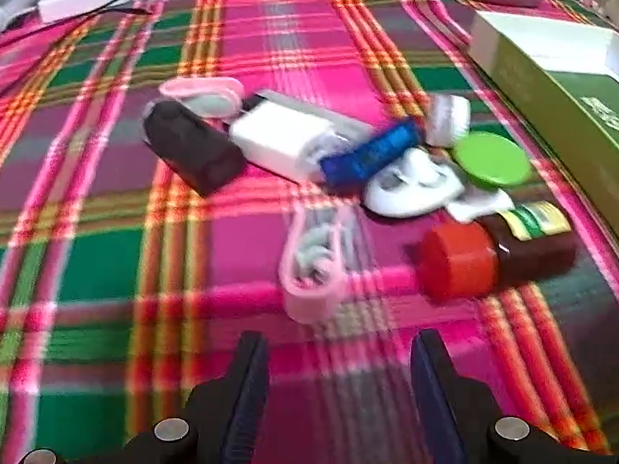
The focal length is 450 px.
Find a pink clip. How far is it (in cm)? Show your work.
Position in the image: (319, 248)
Endpoints: (280, 263), (344, 264)
Size in the image = √((344 - 280)² + (264 - 263)²) = 64 px
Real size ≈ 2.2 cm
Distance from the camera = focal length · real size / size in the image = 450 · 2.2 / 64 = 15.5 cm
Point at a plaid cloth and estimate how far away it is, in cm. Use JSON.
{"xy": [29, 285], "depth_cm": 16.2}
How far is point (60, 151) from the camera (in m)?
0.227
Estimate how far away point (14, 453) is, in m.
0.112
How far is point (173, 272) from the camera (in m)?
0.171
